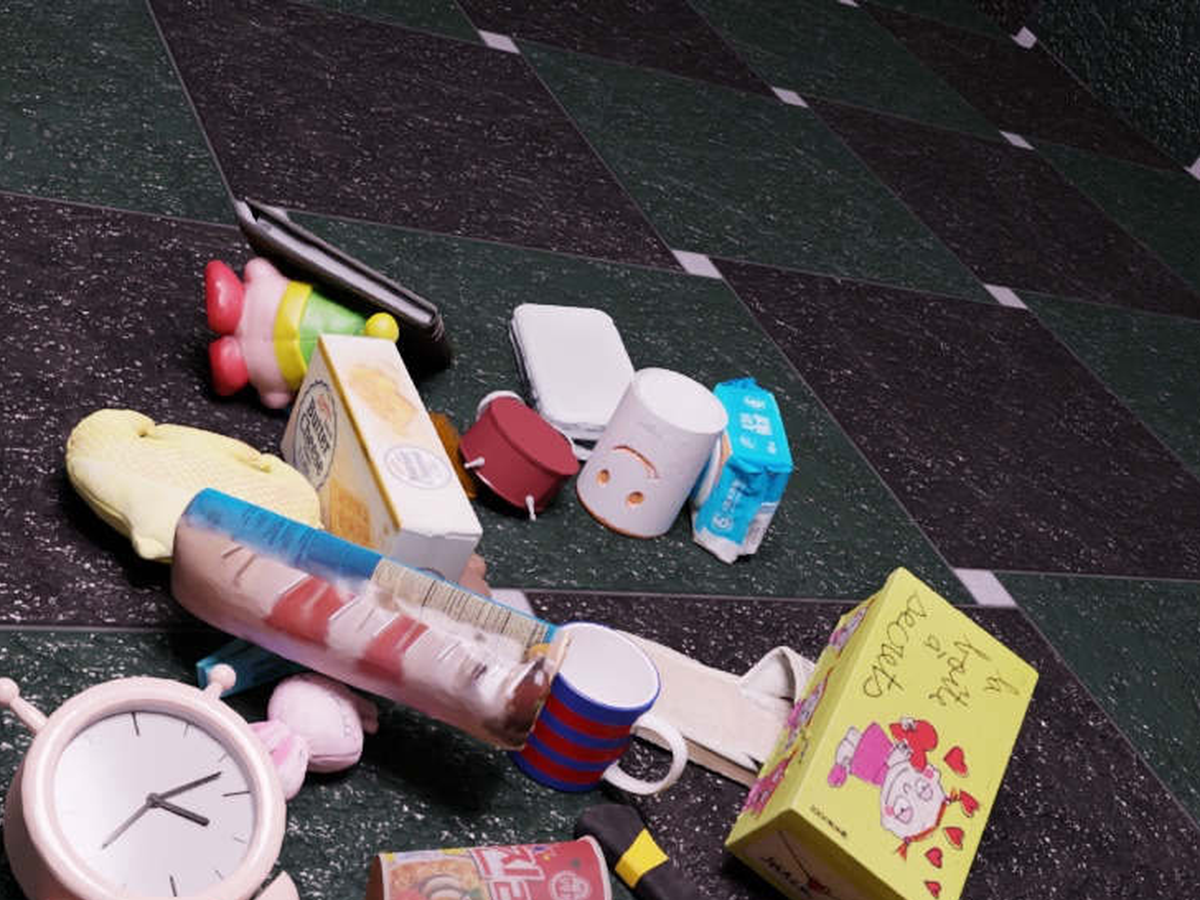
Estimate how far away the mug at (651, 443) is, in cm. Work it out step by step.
Edge pixels: (692, 379), (608, 528)
Real size ~ 13.2 cm
Apparent size = sqrt((692 - 608)**2 + (528 - 379)**2) = 171 px
Focal length ~ 1510 px
Distance from the camera = focal length * real size / apparent size = 1510 * 13.2 / 171 = 116.6 cm
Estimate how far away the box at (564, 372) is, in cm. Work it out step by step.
Edge pixels: (534, 304), (583, 460)
Real size ~ 13.9 cm
Apparent size = sqrt((583 - 534)**2 + (460 - 304)**2) = 164 px
Distance from the camera = focal length * real size / apparent size = 1510 * 13.9 / 164 = 128.0 cm
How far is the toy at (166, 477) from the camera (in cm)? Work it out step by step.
Edge pixels: (65, 459), (321, 527)
Real size ~ 16.9 cm
Apparent size = sqrt((321 - 65)**2 + (527 - 459)**2) = 265 px
Distance from the camera = focal length * real size / apparent size = 1510 * 16.9 / 265 = 96.3 cm
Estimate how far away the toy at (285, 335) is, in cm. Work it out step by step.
Edge pixels: (209, 327), (399, 327)
Real size ~ 13.7 cm
Apparent size = 399 - 209 = 190 px
Distance from the camera = focal length * real size / apparent size = 1510 * 13.7 / 190 = 108.9 cm
